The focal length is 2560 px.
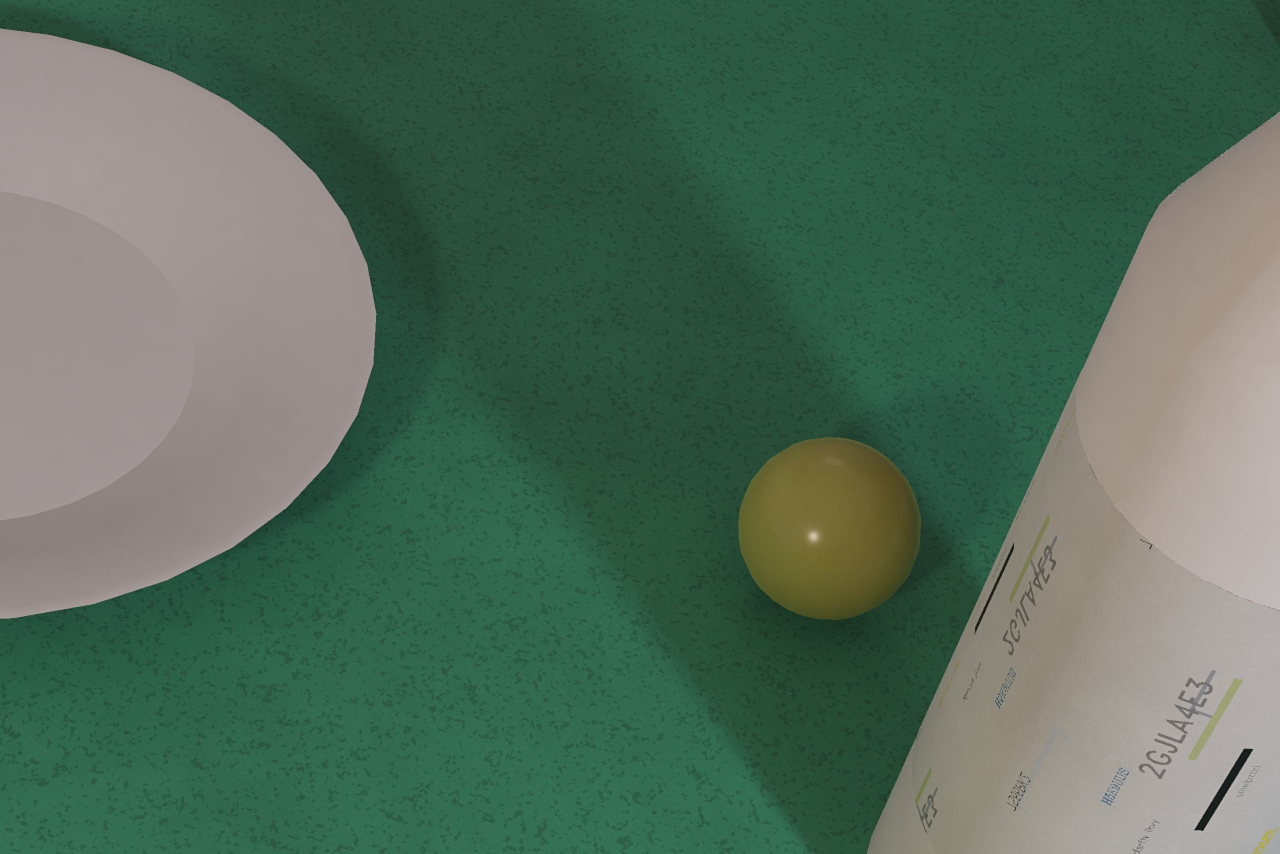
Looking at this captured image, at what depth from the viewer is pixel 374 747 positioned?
22.04 inches

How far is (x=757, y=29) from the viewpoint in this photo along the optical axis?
762mm

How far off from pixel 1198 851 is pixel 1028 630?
0.180 ft

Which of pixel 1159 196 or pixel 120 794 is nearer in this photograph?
pixel 120 794

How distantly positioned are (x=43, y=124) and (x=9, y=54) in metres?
0.021

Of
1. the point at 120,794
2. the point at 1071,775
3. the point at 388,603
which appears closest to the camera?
the point at 1071,775

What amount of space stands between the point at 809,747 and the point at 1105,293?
0.191m

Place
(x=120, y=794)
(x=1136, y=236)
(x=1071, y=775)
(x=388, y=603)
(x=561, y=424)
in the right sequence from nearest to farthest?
(x=1071, y=775)
(x=120, y=794)
(x=388, y=603)
(x=561, y=424)
(x=1136, y=236)

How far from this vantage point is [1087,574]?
0.452m

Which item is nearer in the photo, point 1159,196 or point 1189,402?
point 1189,402

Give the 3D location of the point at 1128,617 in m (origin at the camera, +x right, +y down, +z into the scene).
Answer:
(0.085, 0.033, 0.447)

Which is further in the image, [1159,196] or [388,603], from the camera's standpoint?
[1159,196]

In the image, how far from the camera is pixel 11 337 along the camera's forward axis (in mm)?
616

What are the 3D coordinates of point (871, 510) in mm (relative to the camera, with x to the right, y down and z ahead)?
(53, 19, 581)

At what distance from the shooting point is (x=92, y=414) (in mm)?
604

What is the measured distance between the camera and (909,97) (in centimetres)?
75.3

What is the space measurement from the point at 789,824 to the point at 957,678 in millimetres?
77

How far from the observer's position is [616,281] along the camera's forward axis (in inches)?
26.60

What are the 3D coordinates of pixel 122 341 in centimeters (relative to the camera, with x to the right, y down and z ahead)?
(-12.6, -2.1, 62.2)

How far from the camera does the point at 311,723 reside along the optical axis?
561 mm

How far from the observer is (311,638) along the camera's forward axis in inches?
22.70

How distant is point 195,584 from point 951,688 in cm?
17.8

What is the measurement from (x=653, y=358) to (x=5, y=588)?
18.6 centimetres
